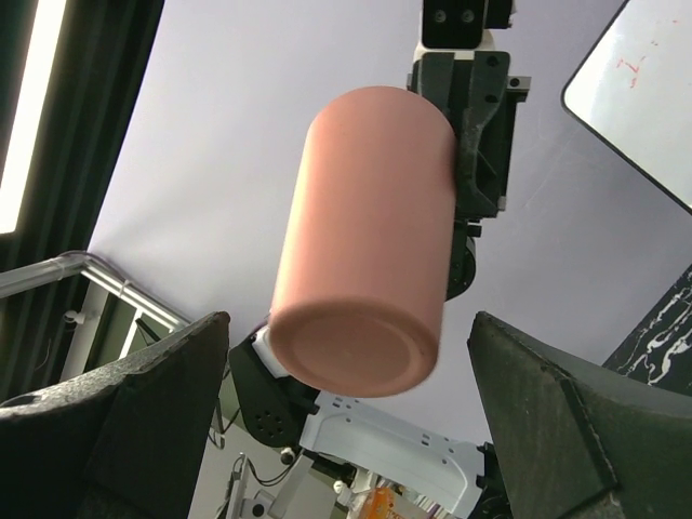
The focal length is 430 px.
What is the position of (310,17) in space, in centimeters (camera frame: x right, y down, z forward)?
(-6.3, -39.3, 67.1)

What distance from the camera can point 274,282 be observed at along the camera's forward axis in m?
0.821

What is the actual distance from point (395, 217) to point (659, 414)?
0.106 m

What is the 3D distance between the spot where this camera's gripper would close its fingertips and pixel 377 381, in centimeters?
2.8

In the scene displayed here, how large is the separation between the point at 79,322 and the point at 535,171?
3134mm

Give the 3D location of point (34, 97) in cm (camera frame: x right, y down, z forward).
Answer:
(-140.3, -73.7, 185.6)

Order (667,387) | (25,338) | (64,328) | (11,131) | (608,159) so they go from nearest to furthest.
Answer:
(667,387) < (608,159) < (11,131) < (25,338) < (64,328)

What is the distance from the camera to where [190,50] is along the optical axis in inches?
29.04

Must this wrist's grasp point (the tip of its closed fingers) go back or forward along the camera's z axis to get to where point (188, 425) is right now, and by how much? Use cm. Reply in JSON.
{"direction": "back", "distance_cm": 3.6}

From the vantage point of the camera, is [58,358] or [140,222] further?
[58,358]

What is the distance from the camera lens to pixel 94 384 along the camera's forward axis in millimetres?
82

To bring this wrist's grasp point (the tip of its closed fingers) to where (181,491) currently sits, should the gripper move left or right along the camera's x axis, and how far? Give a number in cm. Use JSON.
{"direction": "left", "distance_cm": 4.2}

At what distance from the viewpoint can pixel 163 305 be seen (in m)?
0.888

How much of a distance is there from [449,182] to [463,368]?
0.639 metres

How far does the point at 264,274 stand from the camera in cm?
82.1

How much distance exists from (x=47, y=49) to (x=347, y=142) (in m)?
2.260

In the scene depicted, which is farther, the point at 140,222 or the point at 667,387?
the point at 140,222

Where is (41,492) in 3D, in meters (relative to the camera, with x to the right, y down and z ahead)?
(-0.046, 0.034, 0.063)

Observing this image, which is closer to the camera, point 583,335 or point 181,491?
point 181,491

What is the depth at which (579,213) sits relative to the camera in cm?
64.5

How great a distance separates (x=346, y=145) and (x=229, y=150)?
2.131 feet

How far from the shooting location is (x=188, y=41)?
735mm

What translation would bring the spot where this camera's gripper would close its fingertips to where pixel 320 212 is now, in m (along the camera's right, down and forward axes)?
(-0.009, -0.039, 0.009)

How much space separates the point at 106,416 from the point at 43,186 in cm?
260.2

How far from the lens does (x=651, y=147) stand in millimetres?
509

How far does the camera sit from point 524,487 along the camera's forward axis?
0.100 metres

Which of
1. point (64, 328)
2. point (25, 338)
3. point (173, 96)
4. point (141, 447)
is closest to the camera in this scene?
point (141, 447)
